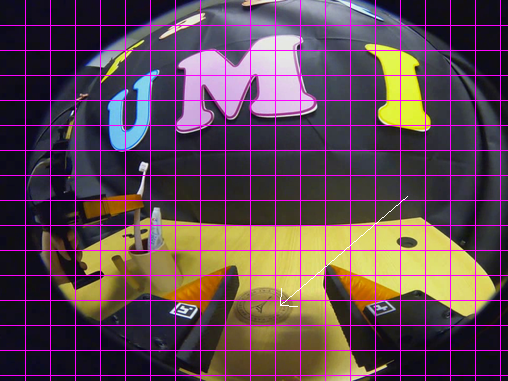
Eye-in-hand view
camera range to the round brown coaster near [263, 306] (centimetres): 19
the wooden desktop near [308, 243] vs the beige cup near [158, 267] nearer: beige cup
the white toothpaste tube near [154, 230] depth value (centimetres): 25
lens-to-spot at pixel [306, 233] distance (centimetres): 41
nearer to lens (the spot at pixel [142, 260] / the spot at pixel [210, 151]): spot at pixel [142, 260]
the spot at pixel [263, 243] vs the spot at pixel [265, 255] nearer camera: spot at pixel [265, 255]
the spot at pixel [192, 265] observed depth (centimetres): 33
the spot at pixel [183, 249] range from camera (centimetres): 40
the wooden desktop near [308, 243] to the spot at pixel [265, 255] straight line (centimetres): 11
